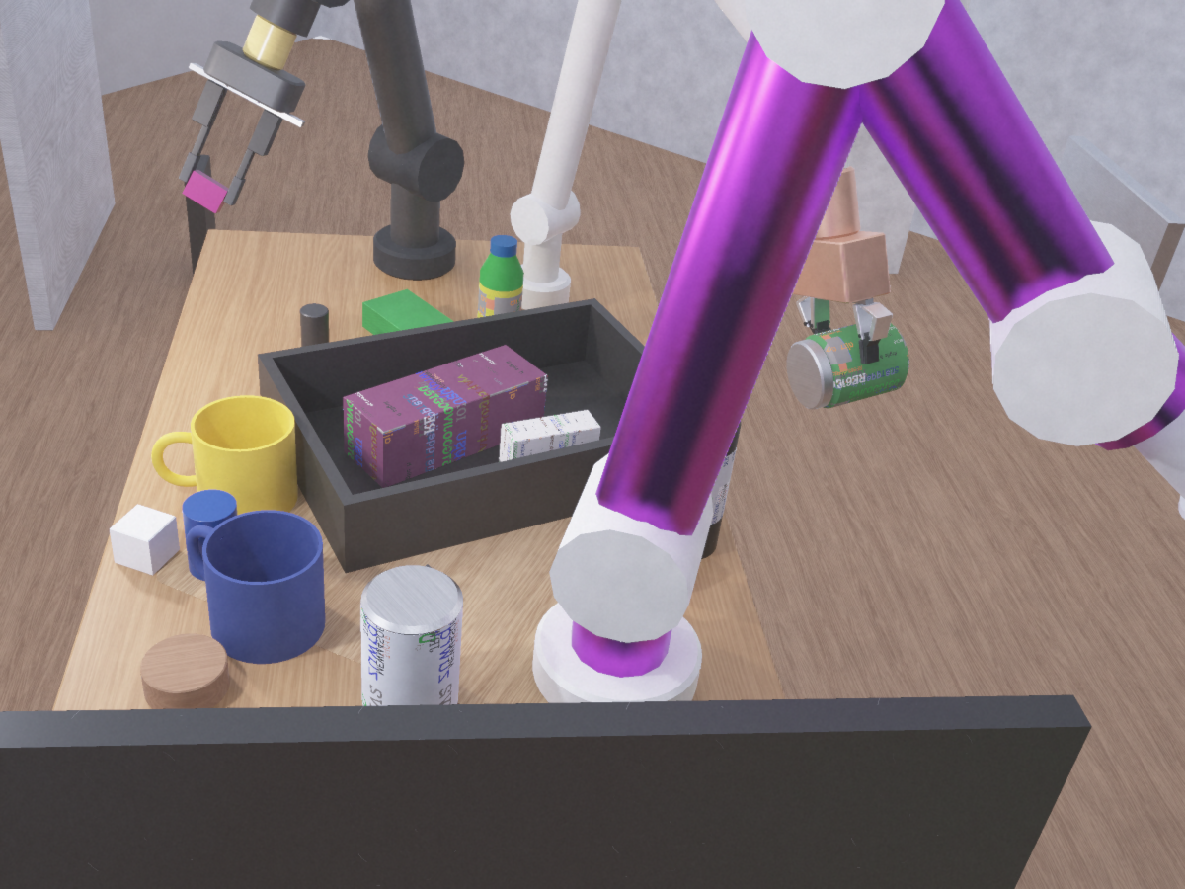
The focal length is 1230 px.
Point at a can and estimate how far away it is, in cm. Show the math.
Location: (411, 637)
Edge pixels: (362, 635), (460, 634)
Apparent span = √((460 − 362)² + (635 − 634)²) = 98 px
True span ≈ 7.1 cm
Distance = focal length × true span / apparent span = 1230 × 7.1 / 98 = 89.1 cm
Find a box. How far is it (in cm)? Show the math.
Location: (440, 414)
Edge pixels: (345, 448), (546, 383)
Apparent span = √((546 − 345)² + (448 − 383)²) = 211 px
True span ≈ 21.0 cm
Distance = focal length × true span / apparent span = 1230 × 21.0 / 211 = 122.4 cm
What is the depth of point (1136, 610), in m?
2.636
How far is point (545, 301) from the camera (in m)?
1.479
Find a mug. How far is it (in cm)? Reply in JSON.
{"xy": [239, 469], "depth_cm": 107.3}
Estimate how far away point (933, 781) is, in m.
0.586
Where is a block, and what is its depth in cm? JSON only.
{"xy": [205, 191], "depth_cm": 126.0}
